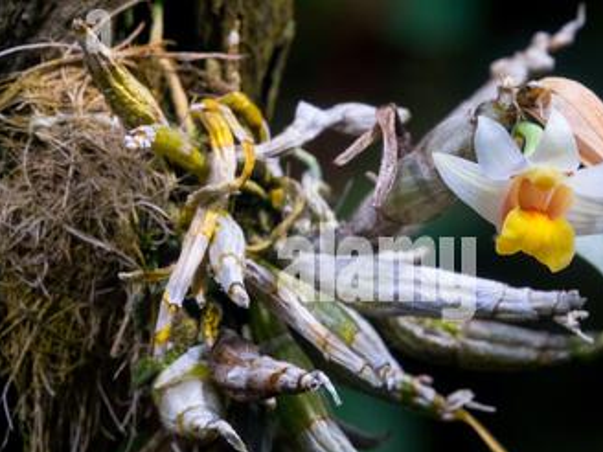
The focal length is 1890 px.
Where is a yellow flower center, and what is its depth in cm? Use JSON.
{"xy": [537, 219], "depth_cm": 35.4}
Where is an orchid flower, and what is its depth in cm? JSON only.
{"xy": [545, 190], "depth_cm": 35.5}
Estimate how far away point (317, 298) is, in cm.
39.2
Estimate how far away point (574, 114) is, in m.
0.36
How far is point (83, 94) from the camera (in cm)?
41.2
